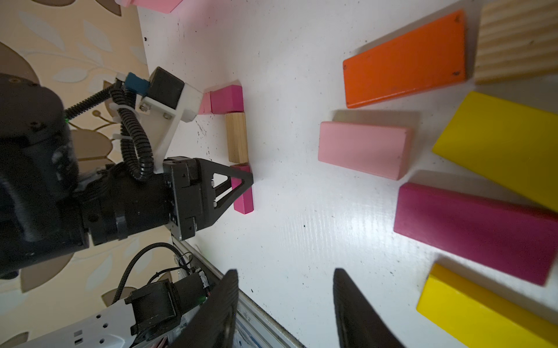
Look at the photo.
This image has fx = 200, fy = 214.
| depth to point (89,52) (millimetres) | 566 |
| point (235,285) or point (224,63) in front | point (235,285) |
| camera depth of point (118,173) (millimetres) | 180 |
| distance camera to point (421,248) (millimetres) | 124 |
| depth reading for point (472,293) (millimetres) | 102 |
